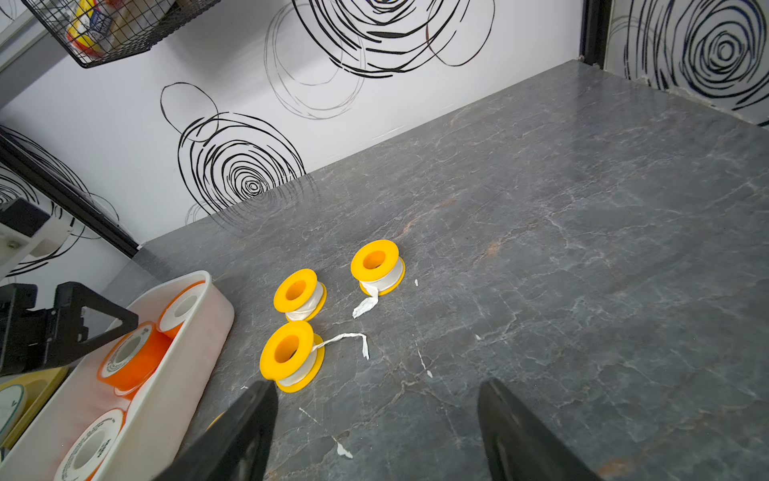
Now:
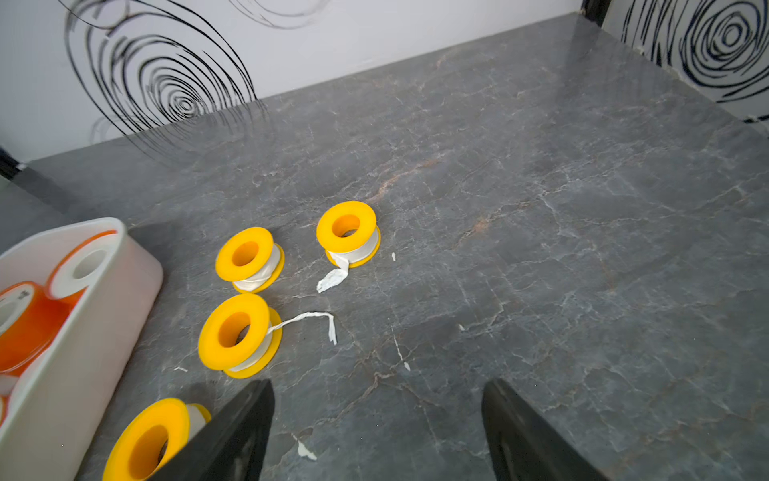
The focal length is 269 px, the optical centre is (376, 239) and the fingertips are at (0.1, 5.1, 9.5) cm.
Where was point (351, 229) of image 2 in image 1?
[378, 262]
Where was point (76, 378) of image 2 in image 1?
[173, 390]
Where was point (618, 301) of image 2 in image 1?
[628, 301]
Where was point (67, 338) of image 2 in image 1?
[168, 363]
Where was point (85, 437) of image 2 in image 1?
[175, 444]
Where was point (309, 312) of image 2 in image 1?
[345, 333]
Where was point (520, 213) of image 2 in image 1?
[529, 234]
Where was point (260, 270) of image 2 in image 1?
[307, 302]
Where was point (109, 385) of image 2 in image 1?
[193, 402]
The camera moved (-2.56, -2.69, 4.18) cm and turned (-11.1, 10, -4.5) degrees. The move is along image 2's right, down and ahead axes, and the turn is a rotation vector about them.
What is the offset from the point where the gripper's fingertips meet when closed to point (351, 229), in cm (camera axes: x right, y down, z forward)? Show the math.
Same point in image 1: (378, 262)
Lens distortion: small, but non-square pixels can throw off triangulation
Depth by eye ≈ 27.1 cm
Right of the camera = (x − centre x) × depth / focal length = (351 − 376) × 27.1 / 269 = -2.5 cm
Down from the camera = (y − centre y) × depth / focal length = (229 − 239) × 27.1 / 269 = -1.0 cm
Offset = (right, down, depth) − fingertips = (-2.5, -1.0, 27.1) − (0.1, 5.1, 9.5) = (-2.6, -6.1, 17.6) cm
Between the fingers? no
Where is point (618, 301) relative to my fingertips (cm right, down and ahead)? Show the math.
Same point in image 1: (628, 301)
Lens distortion: small
With the camera's turn undone = (628, 301) rotated by (11.1, -10, 4.5) degrees = (544, 258)
Shift in x = 544 − 618 = -74 px
Pixels from centre = 544 − 376 = 168 px
Depth = (focal length × move right − pixels from centre × move ahead) / shift = (269 × (-2.56) − 168 × 4.18) / (-74) = (-688.64 − 702.24) / (-74) = -1390.88 / (-74) = 18.8 cm
Right of the camera ≈ 16.9 cm
Down from the camera ≈ 4.0 cm
Offset = (right, down, depth) − fingertips = (16.9, 4.0, 18.8) − (0.1, 5.1, 9.5) = (16.8, -1.1, 9.3) cm
Between the fingers? no
